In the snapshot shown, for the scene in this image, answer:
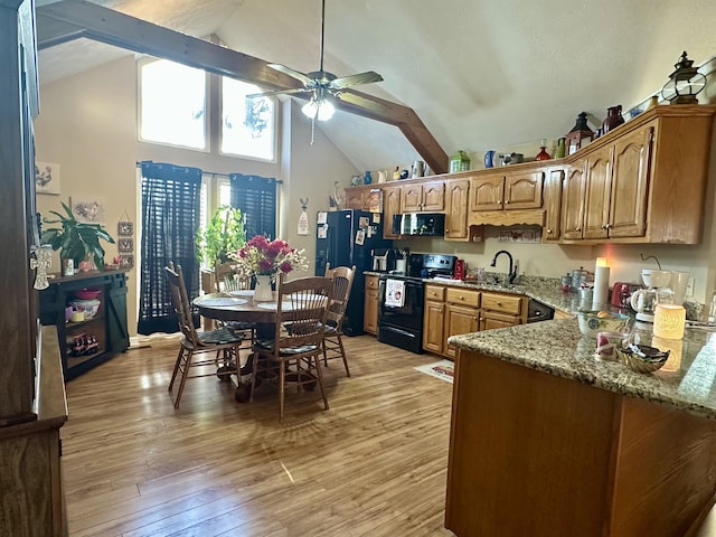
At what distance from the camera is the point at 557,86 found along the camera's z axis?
132 inches

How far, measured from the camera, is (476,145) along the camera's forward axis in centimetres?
464

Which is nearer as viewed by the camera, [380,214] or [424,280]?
[424,280]

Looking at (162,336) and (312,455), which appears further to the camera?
(162,336)

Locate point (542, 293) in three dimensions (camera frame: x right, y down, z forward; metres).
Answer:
(1.69, 0.23, 3.60)

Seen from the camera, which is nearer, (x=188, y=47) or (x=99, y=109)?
(x=188, y=47)

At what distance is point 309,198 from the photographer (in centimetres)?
591

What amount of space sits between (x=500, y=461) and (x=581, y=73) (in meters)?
3.07

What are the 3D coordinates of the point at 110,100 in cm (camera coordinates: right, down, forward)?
(-273, -186, 433)

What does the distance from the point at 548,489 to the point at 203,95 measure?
5.50m

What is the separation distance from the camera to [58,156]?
407 centimetres

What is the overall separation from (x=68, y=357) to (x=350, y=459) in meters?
2.91

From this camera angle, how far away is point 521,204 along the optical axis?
401 cm

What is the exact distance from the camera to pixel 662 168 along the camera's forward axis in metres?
2.29

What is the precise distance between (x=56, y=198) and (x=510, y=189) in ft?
15.6

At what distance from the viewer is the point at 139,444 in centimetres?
241

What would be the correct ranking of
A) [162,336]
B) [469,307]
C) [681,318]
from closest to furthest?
[681,318] → [469,307] → [162,336]

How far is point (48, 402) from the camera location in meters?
1.09

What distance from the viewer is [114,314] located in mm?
4113

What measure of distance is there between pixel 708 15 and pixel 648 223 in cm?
116

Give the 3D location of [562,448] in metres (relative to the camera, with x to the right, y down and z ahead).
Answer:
(0.69, 0.61, 1.33)

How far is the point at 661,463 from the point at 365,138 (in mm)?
5077

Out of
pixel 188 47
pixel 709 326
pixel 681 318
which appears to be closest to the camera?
pixel 681 318
